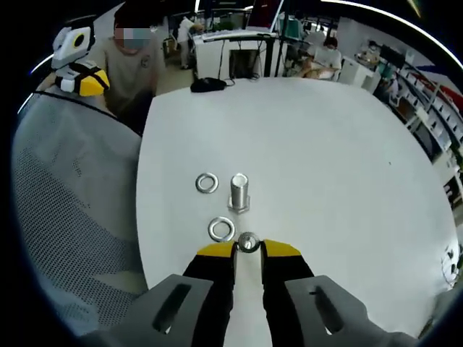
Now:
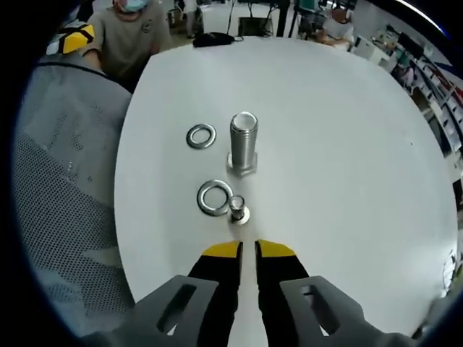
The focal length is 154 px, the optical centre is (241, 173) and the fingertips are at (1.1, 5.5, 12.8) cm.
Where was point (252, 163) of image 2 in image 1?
[246, 204]
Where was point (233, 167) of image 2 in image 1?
[232, 207]
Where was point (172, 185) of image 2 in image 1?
[187, 221]
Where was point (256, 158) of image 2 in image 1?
[249, 200]
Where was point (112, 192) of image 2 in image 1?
[131, 226]
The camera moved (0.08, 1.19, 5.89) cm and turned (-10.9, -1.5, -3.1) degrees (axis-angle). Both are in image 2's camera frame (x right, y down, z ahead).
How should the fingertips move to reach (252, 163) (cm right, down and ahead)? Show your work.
Match in image 1: (246, 204)
Lens distortion: small
With the camera's turn undone = (246, 204) rotated by (10.9, 1.5, 3.1) degrees = (249, 175)
Parallax in y = 175 - 163 = 12 px
Pixels from centre = 175 - 173 = 2 px
Depth = (focal length × move down - pixels from centre × move ahead) / parallax = (154 × 1.19 - 2 × 5.89) / 12 = (183.26 - 11.78) / 12 = 171.48 / 12 = 14.3 cm
Right of the camera = (x - centre x) × depth / focal length = (252 - 241) × 14.3 / 154 = 1.0 cm
Down from the camera = (y - centre y) × depth / focal length = (163 - 173) × 14.3 / 154 = -0.9 cm
Offset = (right, down, depth) - fingertips = (1.0, -0.9, 14.3) - (1.1, 5.5, 12.8) = (-0.1, -6.4, 1.5) cm
Would the fingertips close on that exact spot? no
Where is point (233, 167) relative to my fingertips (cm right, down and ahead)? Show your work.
Match in image 1: (232, 207)
Lens distortion: small
With the camera's turn undone = (232, 207) rotated by (10.9, 1.5, 3.1) degrees = (235, 177)
Parallax in y = 177 - 167 = 10 px
Pixels from centre = 177 - 173 = 4 px
Depth = (focal length × move down - pixels from centre × move ahead) / parallax = (154 × 1.19 - 4 × 5.89) / 10 = (183.26 - 23.56) / 10 = 159.7 / 10 = 16.0 cm
Right of the camera = (x - centre x) × depth / focal length = (233 - 241) × 16.0 / 154 = -0.8 cm
Down from the camera = (y - centre y) × depth / focal length = (167 - 173) × 16.0 / 154 = -0.6 cm
Offset = (right, down, depth) - fingertips = (-0.8, -0.6, 16.0) - (1.1, 5.5, 12.8) = (-1.9, -6.1, 3.2) cm
Would the fingertips close on that exact spot? no
